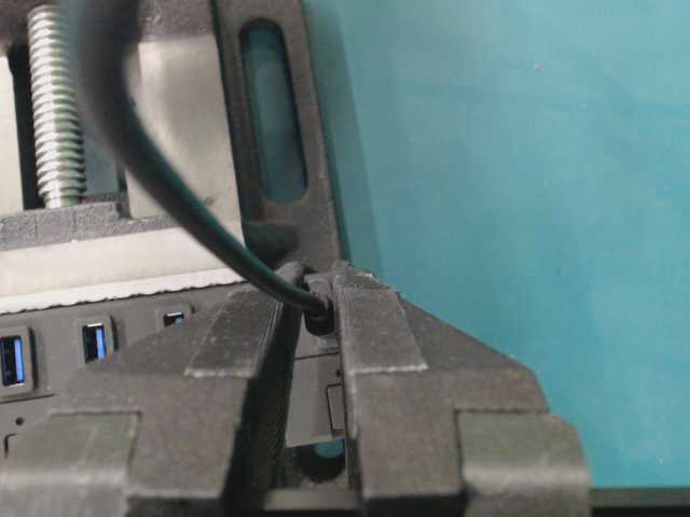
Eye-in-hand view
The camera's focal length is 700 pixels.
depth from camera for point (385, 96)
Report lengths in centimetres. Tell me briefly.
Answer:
Point (385, 96) has a depth from the camera of 26.0 centimeters.
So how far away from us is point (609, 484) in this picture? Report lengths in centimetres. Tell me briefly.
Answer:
The camera depth at point (609, 484) is 24.4 centimeters.
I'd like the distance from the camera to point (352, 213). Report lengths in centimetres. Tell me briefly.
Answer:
Point (352, 213) is at a depth of 25.2 centimeters.
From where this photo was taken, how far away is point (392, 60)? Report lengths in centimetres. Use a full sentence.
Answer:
The estimated depth of point (392, 60) from the camera is 26.3 centimeters.
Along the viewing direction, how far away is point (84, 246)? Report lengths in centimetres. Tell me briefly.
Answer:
Looking through the camera, point (84, 246) is about 18.8 centimeters away.
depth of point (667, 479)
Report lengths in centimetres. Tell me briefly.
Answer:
The camera sees point (667, 479) at a depth of 24.5 centimeters.
